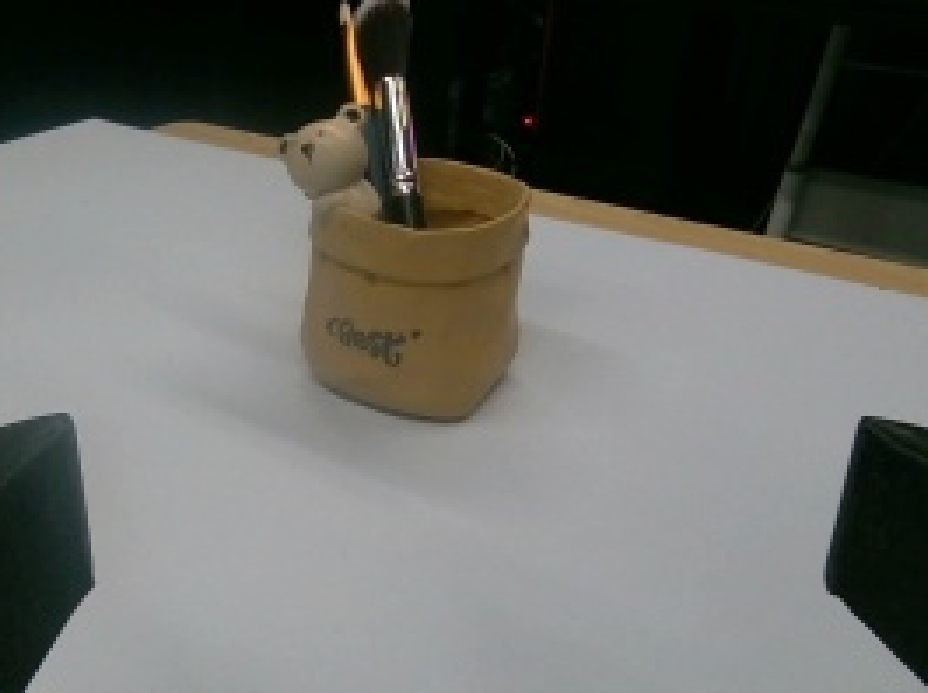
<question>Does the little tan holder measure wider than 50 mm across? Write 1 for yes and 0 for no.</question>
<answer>1</answer>
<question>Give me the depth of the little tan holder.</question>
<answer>252 mm</answer>
